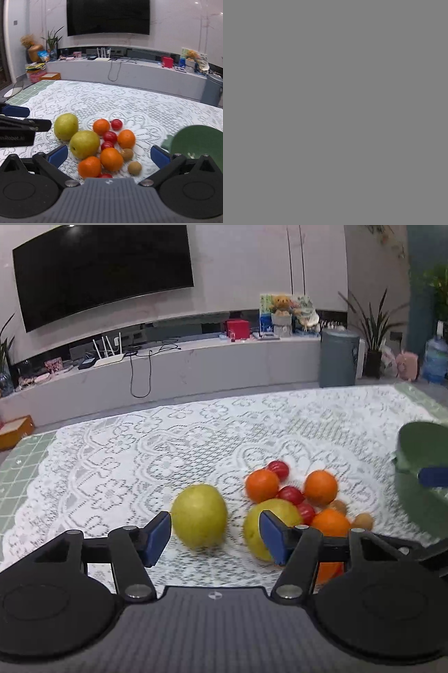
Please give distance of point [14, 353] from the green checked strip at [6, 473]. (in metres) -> around 1.724 metres
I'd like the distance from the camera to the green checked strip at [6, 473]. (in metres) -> around 0.418 metres
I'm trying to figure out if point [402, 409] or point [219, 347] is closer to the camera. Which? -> point [402, 409]
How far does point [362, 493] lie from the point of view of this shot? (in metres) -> around 0.318 metres
